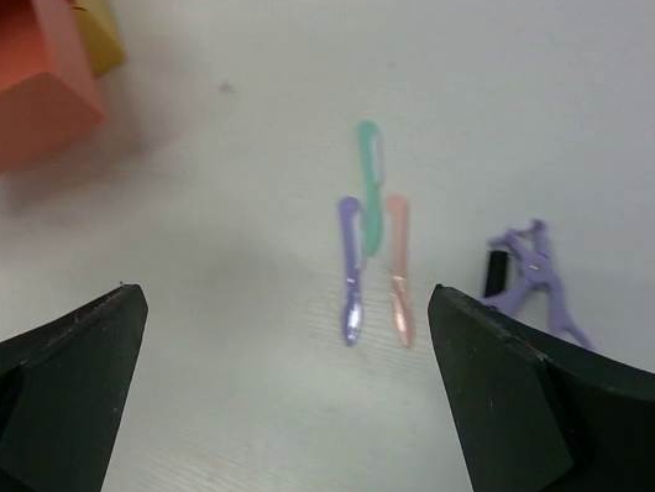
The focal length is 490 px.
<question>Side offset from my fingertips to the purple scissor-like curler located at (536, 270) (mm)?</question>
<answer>154mm right</answer>
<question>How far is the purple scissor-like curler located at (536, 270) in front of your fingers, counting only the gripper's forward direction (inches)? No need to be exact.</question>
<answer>4in</answer>
